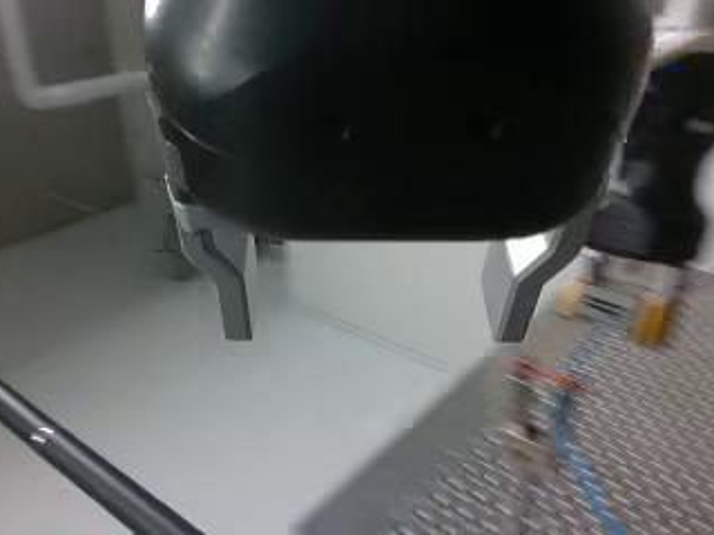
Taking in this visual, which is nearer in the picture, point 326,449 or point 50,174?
point 326,449

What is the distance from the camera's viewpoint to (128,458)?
1.526 metres

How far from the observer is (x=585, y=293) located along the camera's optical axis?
44.4cm

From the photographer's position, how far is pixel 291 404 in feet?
5.538

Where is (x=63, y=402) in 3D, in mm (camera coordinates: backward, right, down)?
(-1685, -745, 343)

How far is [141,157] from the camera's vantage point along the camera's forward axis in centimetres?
268.7

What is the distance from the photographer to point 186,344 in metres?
1.920

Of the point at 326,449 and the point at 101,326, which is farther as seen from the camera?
the point at 101,326

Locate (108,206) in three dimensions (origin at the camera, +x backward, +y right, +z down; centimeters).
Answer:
(-280.8, -104.4, -25.8)

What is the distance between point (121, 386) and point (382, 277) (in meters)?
0.745

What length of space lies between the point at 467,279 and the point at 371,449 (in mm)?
458

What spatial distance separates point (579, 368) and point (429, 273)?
1.062 m

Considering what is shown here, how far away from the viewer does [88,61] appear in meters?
2.466

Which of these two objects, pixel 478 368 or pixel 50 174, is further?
pixel 50 174

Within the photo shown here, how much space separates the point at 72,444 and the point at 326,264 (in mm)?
1362

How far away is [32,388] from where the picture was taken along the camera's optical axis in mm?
1727

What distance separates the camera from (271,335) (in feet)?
6.409

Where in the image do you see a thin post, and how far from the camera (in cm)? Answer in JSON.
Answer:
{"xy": [32, 431], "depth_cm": 58.6}
